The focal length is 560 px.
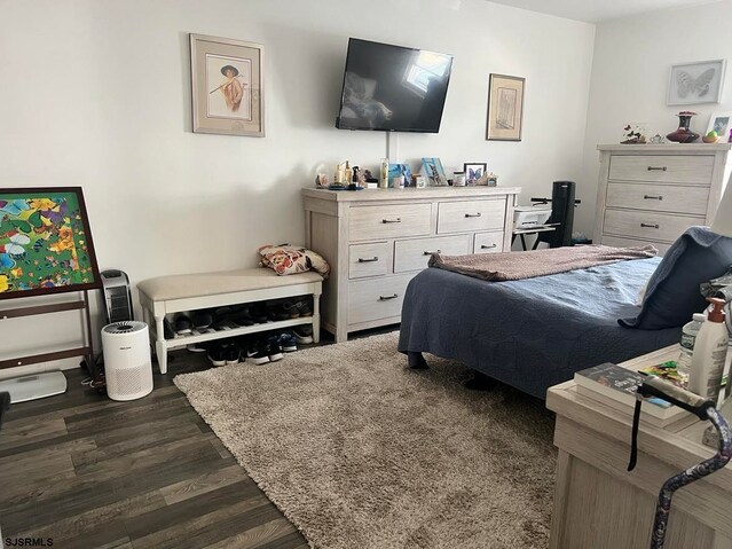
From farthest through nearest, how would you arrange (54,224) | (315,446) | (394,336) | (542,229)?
(542,229)
(394,336)
(54,224)
(315,446)

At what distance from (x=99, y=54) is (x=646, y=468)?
319 cm

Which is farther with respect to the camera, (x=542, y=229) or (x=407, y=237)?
(x=542, y=229)

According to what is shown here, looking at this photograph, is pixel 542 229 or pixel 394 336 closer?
pixel 394 336

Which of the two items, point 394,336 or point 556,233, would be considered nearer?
point 394,336

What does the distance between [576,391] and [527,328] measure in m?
1.10

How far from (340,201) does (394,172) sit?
804 mm

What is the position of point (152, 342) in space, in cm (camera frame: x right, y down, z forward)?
(-129, 41, 337)

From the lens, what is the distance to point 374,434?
2.46 m

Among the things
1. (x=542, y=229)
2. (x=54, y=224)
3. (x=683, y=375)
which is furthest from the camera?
(x=542, y=229)

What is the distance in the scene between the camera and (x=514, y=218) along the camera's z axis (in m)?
4.47

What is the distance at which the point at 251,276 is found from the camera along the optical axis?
11.3 ft

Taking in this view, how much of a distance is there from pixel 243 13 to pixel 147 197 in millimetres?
1278

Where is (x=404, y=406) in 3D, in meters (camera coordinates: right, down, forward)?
(0.19, 0.65, 2.73)

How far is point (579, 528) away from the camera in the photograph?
1373mm

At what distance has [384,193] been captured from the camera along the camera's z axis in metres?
3.64

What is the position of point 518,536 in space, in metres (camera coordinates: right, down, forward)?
(0.50, 0.86, 1.82)

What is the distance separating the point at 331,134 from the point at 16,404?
2496 mm

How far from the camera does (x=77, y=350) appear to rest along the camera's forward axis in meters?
2.90

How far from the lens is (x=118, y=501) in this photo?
2.01 meters

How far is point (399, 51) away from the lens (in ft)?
12.7

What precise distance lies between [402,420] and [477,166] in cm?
269

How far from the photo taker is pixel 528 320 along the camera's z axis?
242 centimetres
